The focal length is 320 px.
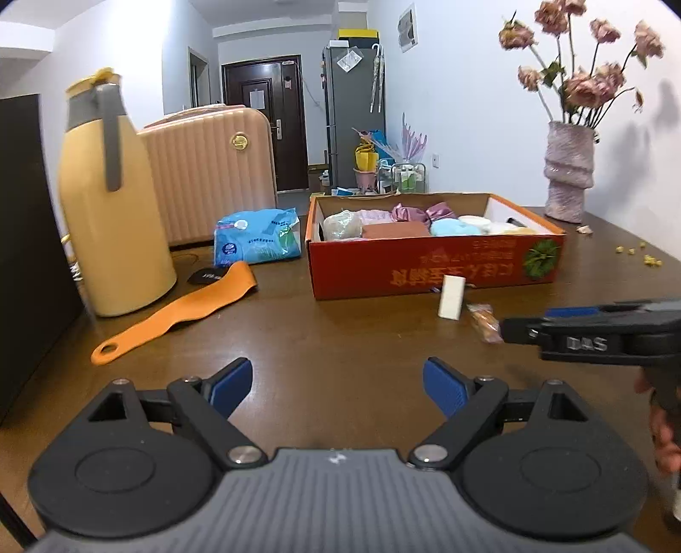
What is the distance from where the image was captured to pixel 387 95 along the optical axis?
2574mm

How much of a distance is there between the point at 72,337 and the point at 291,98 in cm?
467.8

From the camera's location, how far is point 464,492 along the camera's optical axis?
47 mm

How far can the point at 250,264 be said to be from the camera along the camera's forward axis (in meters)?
0.454

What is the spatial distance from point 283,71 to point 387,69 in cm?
219.9

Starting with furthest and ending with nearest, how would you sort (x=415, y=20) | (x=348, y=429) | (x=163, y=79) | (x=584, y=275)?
(x=163, y=79) → (x=415, y=20) → (x=584, y=275) → (x=348, y=429)

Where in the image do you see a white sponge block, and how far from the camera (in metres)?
[450, 296], 0.309 metres

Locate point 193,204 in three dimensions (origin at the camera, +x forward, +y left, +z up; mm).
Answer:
(502, 255, 139)

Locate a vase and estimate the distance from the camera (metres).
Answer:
[568, 172], 0.552 metres

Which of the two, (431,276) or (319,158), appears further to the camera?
(319,158)

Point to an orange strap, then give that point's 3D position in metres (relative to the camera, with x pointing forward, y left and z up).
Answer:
[178, 310], at (0.342, 0.189, -0.031)

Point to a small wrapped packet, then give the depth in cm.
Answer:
(485, 323), 28.0 cm

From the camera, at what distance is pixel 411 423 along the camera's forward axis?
7.97 inches

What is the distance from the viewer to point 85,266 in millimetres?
305

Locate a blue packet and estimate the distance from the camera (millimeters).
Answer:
(257, 236), 444 millimeters

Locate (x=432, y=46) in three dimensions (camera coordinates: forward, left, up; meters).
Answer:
(1.500, -0.577, 1.475)

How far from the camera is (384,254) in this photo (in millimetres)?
330

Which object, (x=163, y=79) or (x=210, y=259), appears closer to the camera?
(x=210, y=259)

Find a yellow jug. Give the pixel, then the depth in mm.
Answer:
[111, 204], 288 mm

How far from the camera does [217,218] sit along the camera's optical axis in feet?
1.715

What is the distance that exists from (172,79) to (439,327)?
3122 mm

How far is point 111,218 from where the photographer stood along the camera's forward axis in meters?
0.294

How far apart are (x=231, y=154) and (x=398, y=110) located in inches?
93.66
